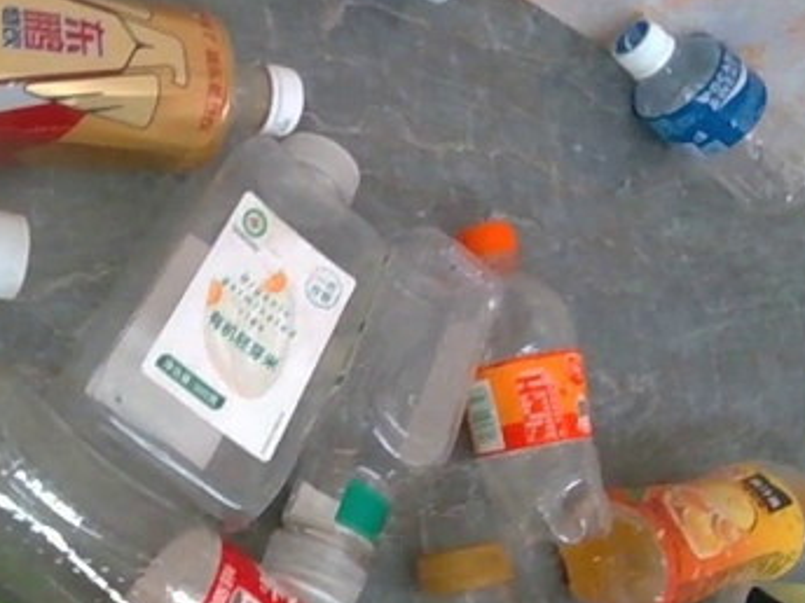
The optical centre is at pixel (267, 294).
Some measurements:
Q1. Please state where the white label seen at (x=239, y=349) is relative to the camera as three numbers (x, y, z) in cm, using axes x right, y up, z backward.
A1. (-1.0, -2.0, -34.0)

